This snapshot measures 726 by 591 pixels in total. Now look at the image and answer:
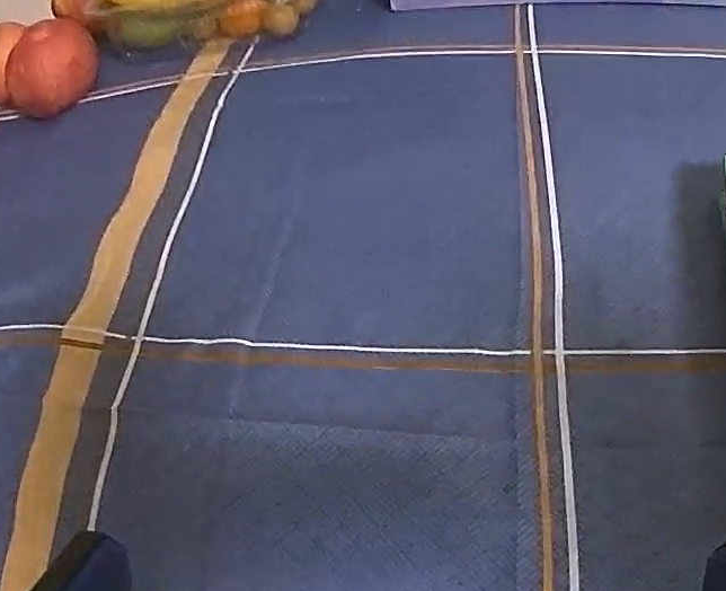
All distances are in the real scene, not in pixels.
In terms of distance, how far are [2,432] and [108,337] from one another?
7.4 cm

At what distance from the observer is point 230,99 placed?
439 millimetres

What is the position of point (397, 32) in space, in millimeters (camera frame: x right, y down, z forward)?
(22, -182, 455)

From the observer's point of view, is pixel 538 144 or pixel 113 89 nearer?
pixel 538 144

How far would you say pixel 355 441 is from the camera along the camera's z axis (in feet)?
0.90

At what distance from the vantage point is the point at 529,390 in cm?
27.5

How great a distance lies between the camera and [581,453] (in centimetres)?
25.4

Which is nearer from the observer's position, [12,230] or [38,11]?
[12,230]

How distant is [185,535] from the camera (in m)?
0.26

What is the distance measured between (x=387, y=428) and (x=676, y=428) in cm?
11.7

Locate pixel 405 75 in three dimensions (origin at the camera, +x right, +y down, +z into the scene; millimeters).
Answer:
(25, -138, 419)

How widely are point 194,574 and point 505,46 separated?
14.02 inches

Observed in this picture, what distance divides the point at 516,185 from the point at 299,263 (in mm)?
116

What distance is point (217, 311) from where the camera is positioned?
330 millimetres

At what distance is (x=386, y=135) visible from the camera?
385mm

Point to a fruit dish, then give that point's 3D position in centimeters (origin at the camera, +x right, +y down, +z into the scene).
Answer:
(204, 24), at (-12.1, -20.4, 48.6)

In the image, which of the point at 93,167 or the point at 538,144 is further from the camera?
the point at 93,167

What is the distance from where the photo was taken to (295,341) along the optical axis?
31.2 cm
